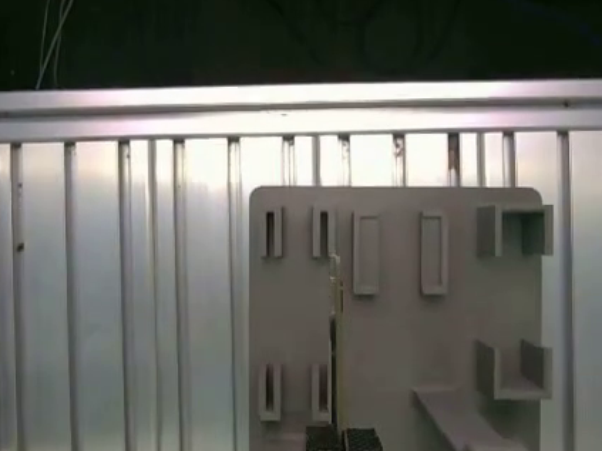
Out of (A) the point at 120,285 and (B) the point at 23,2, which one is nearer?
(A) the point at 120,285

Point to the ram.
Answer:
(335, 335)

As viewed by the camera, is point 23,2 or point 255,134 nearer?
point 255,134

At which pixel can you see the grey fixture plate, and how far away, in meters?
(399, 315), 0.398 meters

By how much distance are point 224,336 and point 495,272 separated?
19.9 cm

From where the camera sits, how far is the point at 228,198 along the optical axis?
0.409 metres

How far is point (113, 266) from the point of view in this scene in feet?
1.339

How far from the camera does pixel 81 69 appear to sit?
1.253 metres

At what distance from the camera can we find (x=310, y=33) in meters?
1.246

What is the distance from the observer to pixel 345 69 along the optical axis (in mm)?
1247

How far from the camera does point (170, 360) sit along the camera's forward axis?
16.00 inches

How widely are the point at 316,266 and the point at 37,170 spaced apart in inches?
8.45

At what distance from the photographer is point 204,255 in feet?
1.340

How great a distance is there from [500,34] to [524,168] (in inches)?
38.07

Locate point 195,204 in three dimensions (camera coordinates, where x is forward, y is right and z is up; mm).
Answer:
(409, -76, 15)

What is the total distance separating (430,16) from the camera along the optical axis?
124.7cm

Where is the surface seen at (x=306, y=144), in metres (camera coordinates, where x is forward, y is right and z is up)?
(0.410, 0.004, 0.059)

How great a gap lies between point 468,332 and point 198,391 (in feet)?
0.650
